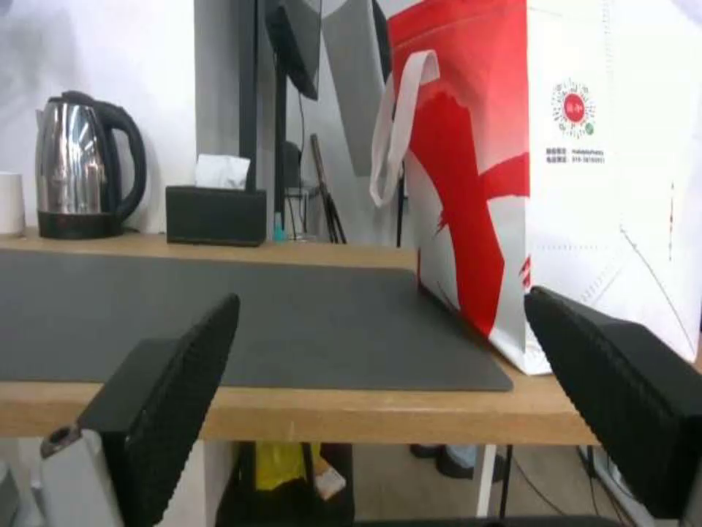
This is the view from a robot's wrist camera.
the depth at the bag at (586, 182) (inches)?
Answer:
Roughly 12.9 inches from the viewpoint.
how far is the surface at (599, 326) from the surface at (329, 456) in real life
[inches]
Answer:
Around 55.2 inches, point to point.
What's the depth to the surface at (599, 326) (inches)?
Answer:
That's 3.7 inches.
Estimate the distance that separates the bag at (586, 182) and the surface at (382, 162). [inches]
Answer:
9.0 inches
